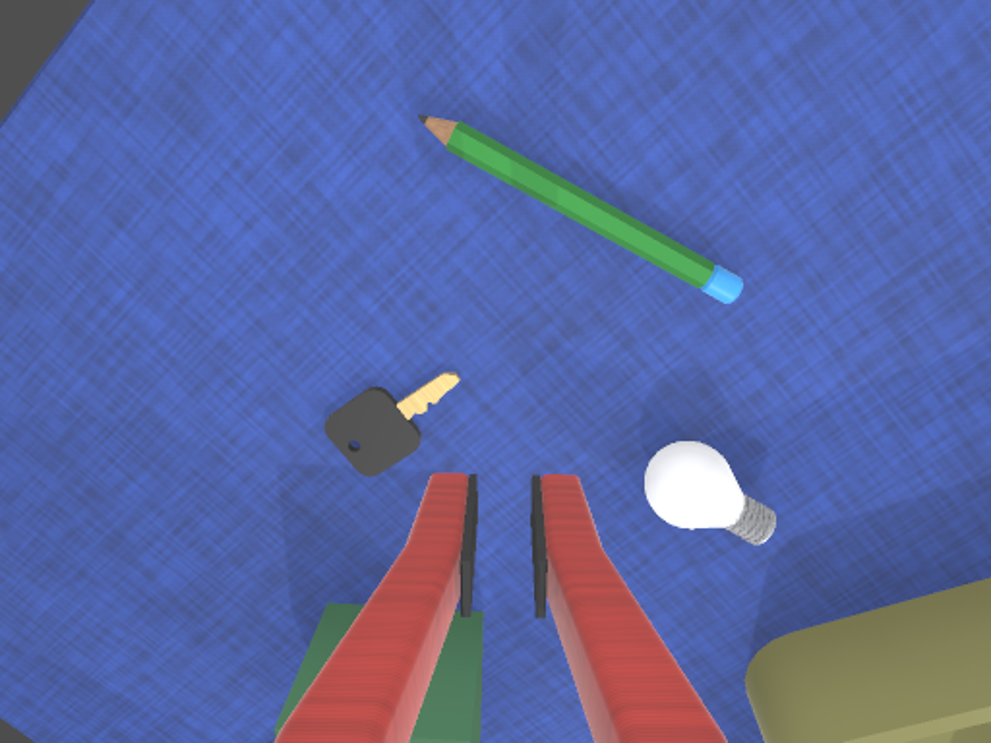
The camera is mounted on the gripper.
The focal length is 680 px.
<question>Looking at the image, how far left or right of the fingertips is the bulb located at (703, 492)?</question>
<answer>Should be 5 cm to the right.</answer>
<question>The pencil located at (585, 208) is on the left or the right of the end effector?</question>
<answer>Right for the pencil located at (585, 208).</answer>
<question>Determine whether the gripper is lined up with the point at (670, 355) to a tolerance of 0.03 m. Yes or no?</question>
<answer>No</answer>
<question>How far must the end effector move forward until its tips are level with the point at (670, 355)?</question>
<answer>6 cm forward.</answer>
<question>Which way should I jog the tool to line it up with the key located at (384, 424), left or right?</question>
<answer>Confirmed: left.</answer>
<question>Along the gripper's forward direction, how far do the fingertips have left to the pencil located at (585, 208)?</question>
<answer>Something like 5 cm.</answer>
